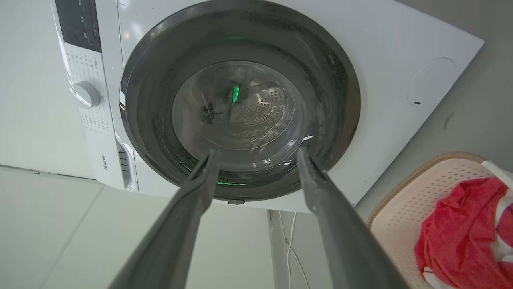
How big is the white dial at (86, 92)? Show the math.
Physical span ≈ 4.8 cm
Edge pixels: (78, 100), (94, 86)
Apparent span = √((94 − 78)² + (100 − 86)²) = 21 px
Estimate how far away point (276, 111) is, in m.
0.474
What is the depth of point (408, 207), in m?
0.418
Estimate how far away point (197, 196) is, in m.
0.086
